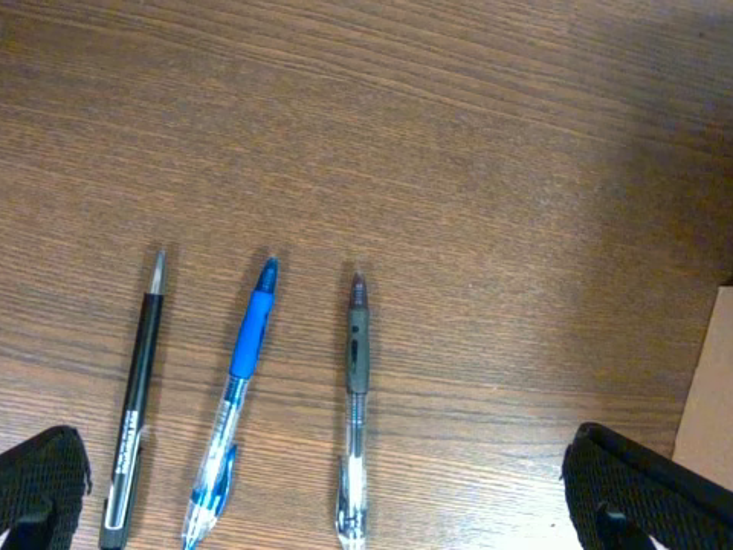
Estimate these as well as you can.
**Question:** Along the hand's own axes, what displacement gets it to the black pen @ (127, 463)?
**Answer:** left by 3.6 inches, down by 4.0 inches and forward by 3.6 inches

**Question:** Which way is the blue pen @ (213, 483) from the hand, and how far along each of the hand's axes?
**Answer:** left by 2.2 inches, down by 4.4 inches and forward by 3.6 inches

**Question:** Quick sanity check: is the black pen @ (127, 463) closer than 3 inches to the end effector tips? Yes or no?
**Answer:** no

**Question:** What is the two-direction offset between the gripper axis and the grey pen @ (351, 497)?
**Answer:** right by 0.3 inches and down by 4.9 inches

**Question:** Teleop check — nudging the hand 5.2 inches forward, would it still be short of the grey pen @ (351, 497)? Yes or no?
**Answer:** no

